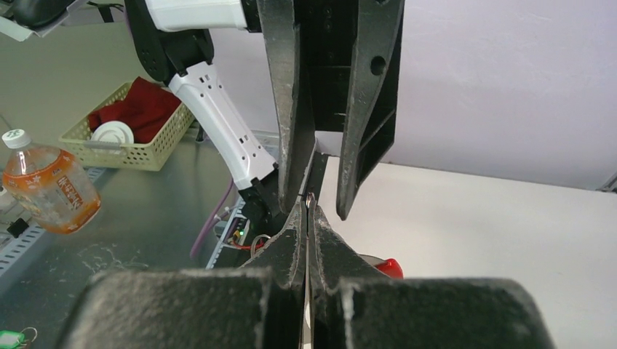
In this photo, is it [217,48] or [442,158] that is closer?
[217,48]

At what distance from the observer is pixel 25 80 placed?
1.019 meters

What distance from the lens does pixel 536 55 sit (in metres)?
0.601

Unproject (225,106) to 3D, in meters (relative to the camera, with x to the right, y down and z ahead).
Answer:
(-0.130, -0.103, 0.473)

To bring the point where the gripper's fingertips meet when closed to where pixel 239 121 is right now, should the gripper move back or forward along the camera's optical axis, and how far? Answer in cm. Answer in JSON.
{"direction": "forward", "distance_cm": 33.8}

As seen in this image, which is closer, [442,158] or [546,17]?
[546,17]

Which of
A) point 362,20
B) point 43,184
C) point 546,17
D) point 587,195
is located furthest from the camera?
point 587,195

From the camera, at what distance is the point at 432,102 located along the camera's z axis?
2.313 ft

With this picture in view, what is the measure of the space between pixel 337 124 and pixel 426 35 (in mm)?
504

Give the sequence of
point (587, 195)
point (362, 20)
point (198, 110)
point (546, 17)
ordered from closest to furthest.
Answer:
point (362, 20), point (198, 110), point (546, 17), point (587, 195)

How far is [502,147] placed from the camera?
747 millimetres

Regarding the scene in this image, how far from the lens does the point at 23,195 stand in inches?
19.97

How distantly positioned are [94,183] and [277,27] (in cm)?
70.4

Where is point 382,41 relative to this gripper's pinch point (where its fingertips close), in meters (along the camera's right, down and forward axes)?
(0.037, -0.083, 0.006)

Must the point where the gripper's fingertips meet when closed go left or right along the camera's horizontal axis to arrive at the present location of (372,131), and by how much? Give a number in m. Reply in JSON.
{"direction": "right", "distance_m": 0.037}

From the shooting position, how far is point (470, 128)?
0.730 metres

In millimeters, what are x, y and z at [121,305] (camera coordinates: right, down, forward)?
(-19, 13, 31)

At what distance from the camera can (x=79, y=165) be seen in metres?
0.570

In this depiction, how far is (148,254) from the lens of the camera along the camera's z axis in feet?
1.842

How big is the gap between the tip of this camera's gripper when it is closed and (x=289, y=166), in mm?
30

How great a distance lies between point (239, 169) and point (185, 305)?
46.6 centimetres

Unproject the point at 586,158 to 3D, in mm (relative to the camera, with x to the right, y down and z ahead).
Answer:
(643, -38, 726)

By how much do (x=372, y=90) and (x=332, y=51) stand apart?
42 mm

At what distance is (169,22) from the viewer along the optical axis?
382 mm

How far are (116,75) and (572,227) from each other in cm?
122.1

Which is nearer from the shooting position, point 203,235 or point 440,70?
point 203,235

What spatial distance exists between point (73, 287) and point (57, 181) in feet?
0.588
